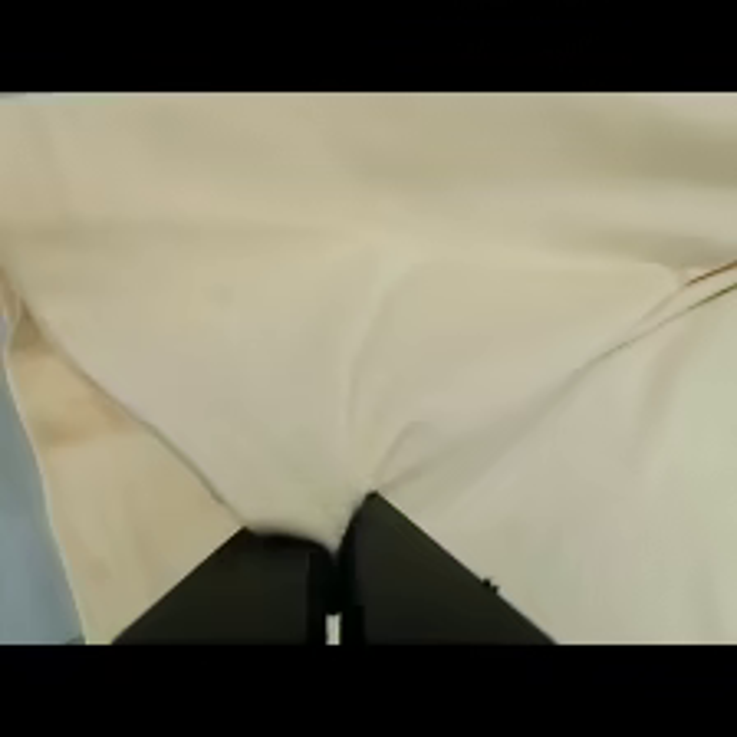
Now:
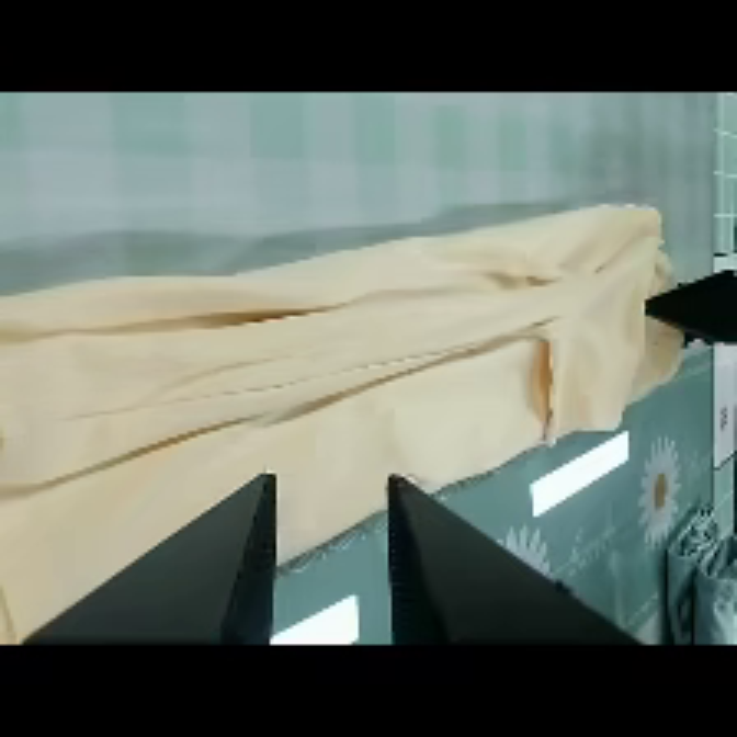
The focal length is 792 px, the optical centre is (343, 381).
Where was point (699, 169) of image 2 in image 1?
out of view
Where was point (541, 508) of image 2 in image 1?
out of view
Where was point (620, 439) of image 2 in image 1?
out of view
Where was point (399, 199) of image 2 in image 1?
out of view
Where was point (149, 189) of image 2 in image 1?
out of view
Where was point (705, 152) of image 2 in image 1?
out of view
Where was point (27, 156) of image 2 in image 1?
out of view
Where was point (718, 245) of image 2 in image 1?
out of view
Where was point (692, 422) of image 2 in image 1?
out of view
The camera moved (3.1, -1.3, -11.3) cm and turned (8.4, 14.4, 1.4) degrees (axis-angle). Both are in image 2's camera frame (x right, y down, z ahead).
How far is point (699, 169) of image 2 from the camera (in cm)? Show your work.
In image 1: out of view, so can't triangulate
Depth ≈ 86.8 cm
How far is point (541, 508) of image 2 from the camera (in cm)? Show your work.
In image 1: out of view, so can't triangulate
Depth ≈ 62.5 cm
